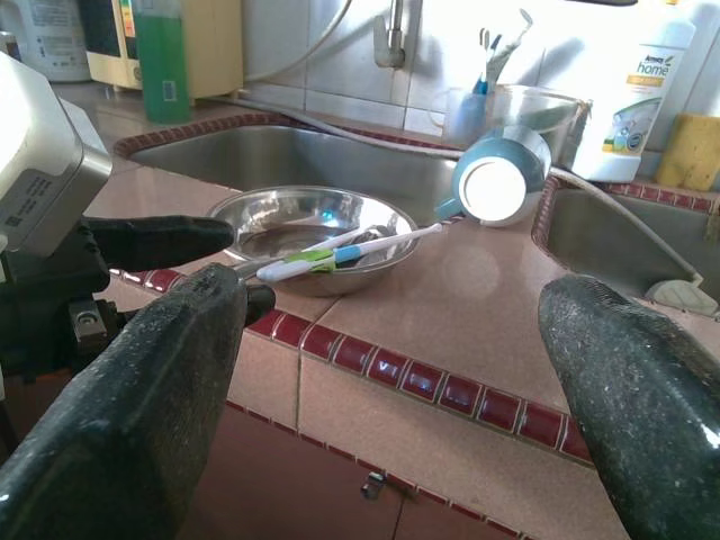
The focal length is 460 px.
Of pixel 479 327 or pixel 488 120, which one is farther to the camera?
pixel 488 120

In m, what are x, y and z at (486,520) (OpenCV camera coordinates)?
(0.067, 0.135, 0.241)

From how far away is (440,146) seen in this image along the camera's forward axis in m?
0.671

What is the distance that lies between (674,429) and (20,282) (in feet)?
0.556

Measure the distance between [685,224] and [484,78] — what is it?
316 millimetres

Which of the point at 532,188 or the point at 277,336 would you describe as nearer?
the point at 277,336

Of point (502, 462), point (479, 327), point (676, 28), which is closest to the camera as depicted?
point (502, 462)

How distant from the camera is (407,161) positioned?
67.4 cm

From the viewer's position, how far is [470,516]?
0.247 meters

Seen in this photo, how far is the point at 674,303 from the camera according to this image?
1.875 ft

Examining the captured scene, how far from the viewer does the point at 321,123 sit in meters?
0.712

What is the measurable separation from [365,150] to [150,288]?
473 mm

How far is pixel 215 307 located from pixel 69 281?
0.102m

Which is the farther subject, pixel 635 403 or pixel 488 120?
pixel 488 120

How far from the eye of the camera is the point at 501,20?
63.3 centimetres

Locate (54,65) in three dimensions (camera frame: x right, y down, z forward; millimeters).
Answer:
(-531, -348, 784)

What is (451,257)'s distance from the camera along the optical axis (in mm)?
351

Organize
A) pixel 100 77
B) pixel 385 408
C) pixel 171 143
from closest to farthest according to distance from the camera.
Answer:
1. pixel 385 408
2. pixel 171 143
3. pixel 100 77

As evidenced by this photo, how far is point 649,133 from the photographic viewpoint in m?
0.558

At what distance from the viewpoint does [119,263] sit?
20.2 centimetres

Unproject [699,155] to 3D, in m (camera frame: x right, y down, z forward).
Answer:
(0.432, -0.141, 0.577)

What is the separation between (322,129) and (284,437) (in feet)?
1.765

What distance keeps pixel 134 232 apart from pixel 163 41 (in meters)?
0.502
